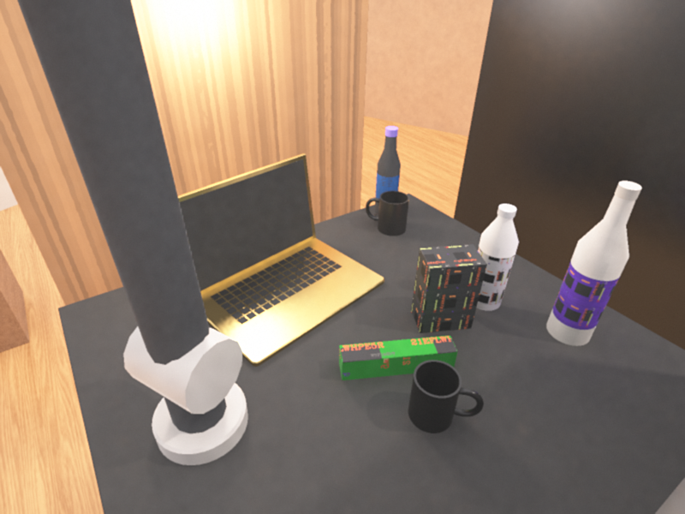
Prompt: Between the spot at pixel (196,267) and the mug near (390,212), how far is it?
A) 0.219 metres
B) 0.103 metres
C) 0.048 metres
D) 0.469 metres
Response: D

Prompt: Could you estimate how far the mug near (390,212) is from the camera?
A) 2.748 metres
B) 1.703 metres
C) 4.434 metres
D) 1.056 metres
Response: D

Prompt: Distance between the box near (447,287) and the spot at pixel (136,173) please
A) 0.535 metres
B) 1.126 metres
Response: A

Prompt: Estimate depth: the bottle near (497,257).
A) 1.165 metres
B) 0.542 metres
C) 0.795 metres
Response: C

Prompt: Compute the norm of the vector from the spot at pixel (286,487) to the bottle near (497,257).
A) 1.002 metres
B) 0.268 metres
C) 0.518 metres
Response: C

